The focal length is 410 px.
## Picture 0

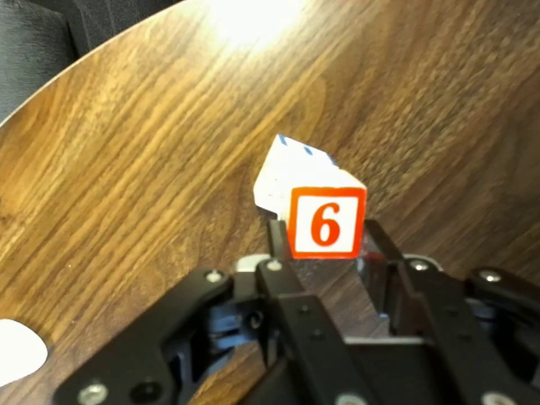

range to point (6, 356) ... 9.5in.
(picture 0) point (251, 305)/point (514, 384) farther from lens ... Point (251, 305).
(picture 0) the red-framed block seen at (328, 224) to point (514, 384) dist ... 3.7in.
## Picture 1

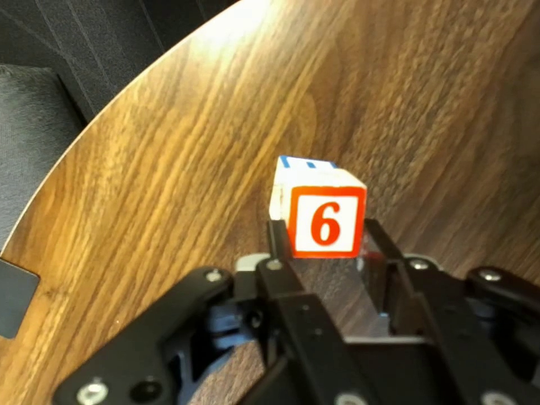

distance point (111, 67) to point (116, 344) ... 48.2in.
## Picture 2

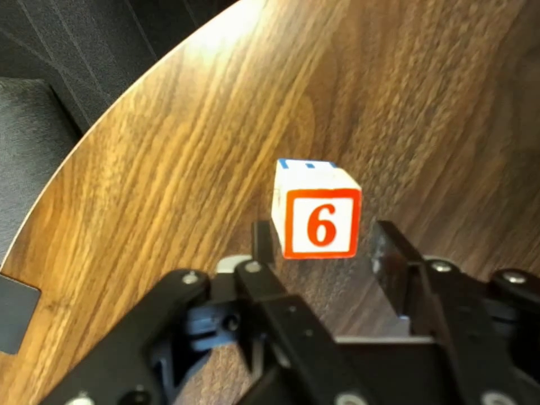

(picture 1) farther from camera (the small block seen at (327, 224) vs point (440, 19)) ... Point (440, 19).
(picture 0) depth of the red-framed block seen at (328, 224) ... 6.4in.
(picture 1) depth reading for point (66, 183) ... 8.5in.
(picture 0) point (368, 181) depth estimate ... 8.7in.
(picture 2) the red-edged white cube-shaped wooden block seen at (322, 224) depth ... 6.5in.
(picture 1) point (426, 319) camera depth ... 3.8in.
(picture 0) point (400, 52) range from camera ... 7.9in.
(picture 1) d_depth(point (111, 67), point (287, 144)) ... 37.2in.
